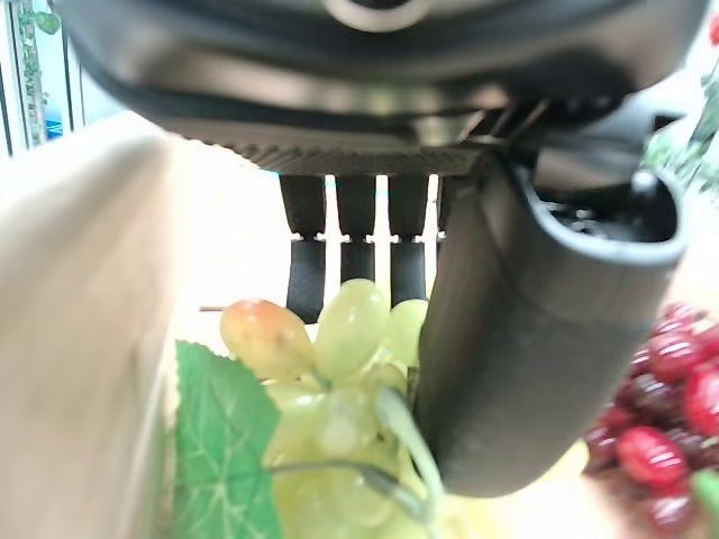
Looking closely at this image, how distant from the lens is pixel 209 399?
0.364 ft

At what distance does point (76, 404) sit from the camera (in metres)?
0.11

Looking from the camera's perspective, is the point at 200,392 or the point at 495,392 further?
the point at 200,392

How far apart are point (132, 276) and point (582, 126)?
0.11 meters

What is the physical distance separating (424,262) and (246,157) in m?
0.09

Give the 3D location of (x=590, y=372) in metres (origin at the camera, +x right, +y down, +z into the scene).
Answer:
(0.038, 0.016, 0.061)

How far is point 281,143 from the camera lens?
62 mm

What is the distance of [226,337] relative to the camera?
4.36 inches

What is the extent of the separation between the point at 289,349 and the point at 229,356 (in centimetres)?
1.9

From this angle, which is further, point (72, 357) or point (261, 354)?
point (261, 354)

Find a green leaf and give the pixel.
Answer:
(218, 450)

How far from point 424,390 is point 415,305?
4.6cm

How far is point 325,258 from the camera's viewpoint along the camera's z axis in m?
0.14

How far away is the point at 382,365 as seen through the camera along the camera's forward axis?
0.12 m

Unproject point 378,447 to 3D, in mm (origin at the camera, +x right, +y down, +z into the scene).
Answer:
(1, 48, 98)

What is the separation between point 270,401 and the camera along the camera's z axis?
101 millimetres

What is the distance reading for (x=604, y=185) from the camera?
0.184ft
